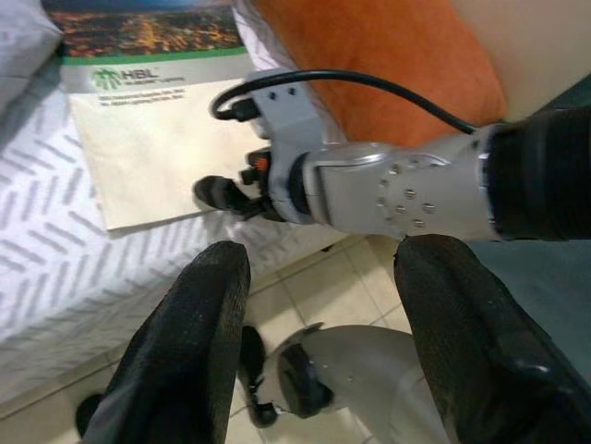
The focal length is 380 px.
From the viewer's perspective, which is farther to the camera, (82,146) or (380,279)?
(380,279)

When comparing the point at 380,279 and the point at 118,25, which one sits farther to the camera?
the point at 380,279

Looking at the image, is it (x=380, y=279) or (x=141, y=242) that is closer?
(x=141, y=242)

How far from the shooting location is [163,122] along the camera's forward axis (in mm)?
367

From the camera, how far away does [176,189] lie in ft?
1.155

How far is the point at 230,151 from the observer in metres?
0.384

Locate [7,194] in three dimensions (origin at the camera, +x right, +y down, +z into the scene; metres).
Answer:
(-0.235, -0.021, 0.296)

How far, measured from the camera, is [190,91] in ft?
1.274

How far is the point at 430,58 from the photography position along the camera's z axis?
1.277 feet

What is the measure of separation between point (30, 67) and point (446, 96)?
0.405m

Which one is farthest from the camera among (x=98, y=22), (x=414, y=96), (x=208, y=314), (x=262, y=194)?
(x=98, y=22)

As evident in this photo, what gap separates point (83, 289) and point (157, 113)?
179 millimetres

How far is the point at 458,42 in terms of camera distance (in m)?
0.416

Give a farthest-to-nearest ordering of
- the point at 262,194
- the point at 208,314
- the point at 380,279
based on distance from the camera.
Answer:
1. the point at 380,279
2. the point at 262,194
3. the point at 208,314

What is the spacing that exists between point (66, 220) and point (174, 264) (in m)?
0.100

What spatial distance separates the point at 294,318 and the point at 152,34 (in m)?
0.616

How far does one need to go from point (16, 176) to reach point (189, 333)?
326mm

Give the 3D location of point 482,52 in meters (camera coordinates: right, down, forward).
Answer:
(0.221, -0.204, 0.446)

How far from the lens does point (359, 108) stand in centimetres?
37.5

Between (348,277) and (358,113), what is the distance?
596mm

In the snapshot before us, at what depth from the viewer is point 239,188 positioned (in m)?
0.309

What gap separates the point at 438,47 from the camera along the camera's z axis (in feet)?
1.303

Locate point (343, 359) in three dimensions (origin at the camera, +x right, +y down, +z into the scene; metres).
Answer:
(0.041, 0.131, 0.352)
